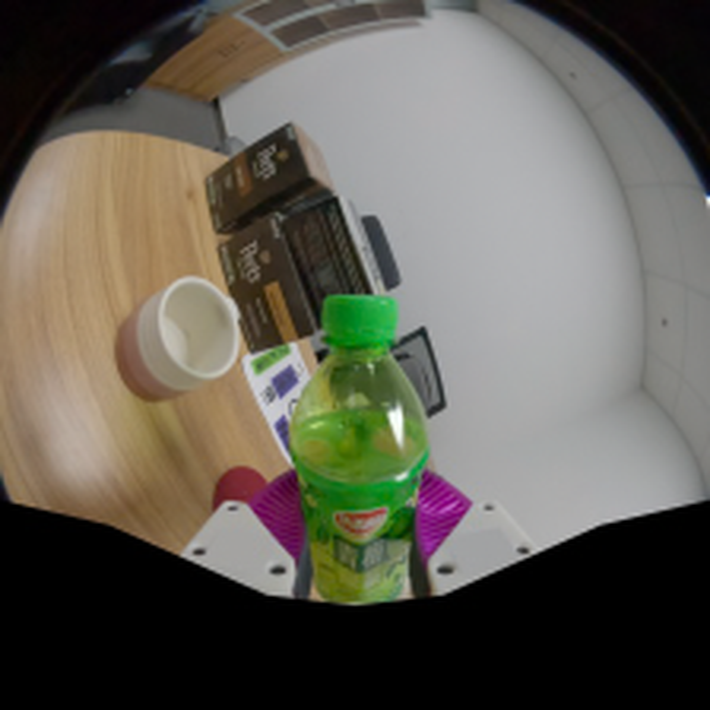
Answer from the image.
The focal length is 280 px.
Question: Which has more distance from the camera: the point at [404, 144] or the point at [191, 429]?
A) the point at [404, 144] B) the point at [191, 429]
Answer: A

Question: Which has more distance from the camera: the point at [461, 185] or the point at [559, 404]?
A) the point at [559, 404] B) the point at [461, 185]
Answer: A

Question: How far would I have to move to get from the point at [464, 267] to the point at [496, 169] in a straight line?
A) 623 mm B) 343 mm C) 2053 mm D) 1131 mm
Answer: A

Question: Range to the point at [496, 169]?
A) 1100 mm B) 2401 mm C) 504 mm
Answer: A

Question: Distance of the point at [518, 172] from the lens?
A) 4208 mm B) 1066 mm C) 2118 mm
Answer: B

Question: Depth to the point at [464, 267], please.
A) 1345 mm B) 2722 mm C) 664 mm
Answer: A

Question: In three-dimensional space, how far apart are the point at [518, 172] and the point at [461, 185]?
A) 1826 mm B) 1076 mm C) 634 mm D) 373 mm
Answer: D

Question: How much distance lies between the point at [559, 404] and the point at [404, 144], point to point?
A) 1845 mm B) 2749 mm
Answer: A

